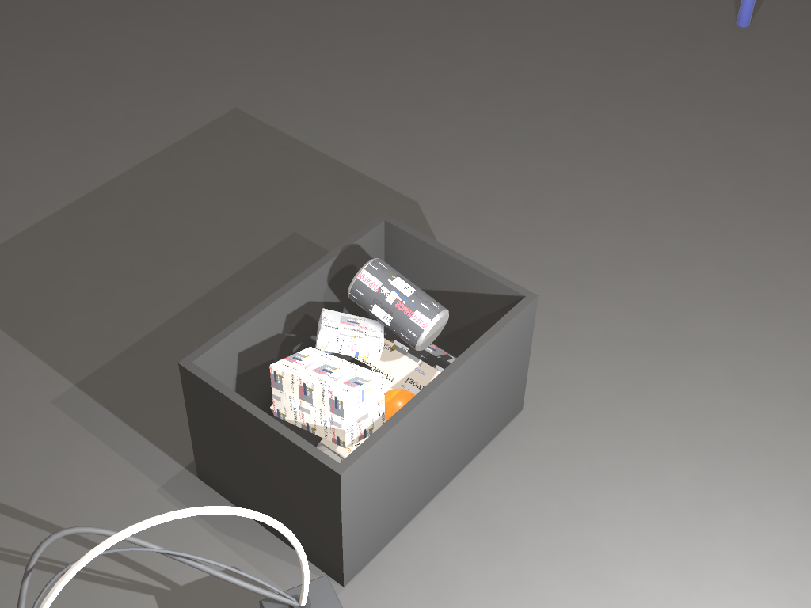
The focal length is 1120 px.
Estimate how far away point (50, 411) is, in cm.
157.0
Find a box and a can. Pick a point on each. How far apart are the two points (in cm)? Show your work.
Box: at (328, 396), depth: about 129.8 cm
Can: at (397, 304), depth: about 142.0 cm
Offset in the image plane: about 13.3 cm
Depth offset = 142.0 - 129.8 = 12.2 cm
Distance = sqrt(offset in the image plane^2 + depth offset^2) = sqrt(13.3^2 + 12.2^2) = 18.0 cm
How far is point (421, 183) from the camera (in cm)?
197.2
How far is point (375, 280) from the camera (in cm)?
143.1
